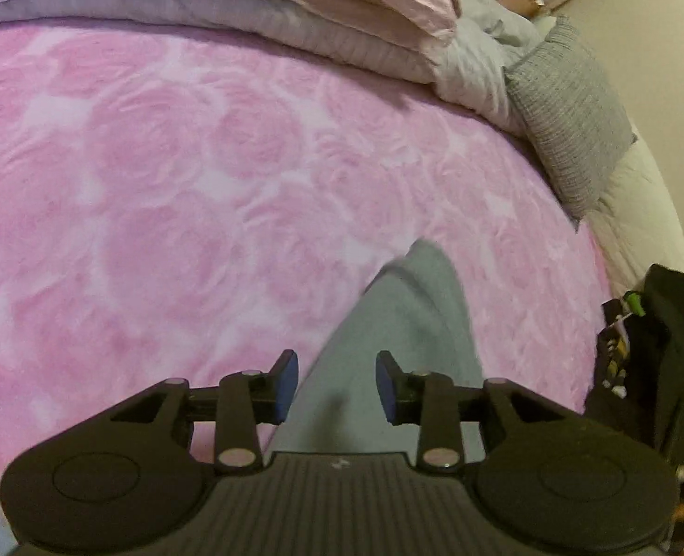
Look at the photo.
Q1. In this picture, how far from the camera is the grey knit pillow at (569, 113)?
A1. The depth is 55.8 cm.

Q2. Of the spot at (106, 88) and the spot at (380, 24), which lies nearer to the camera?
A2. The spot at (106, 88), it seems.

Q3. How far is it from the spot at (95, 404) over to the grey knit pillow at (569, 113)?
A3. roughly 86.7 cm

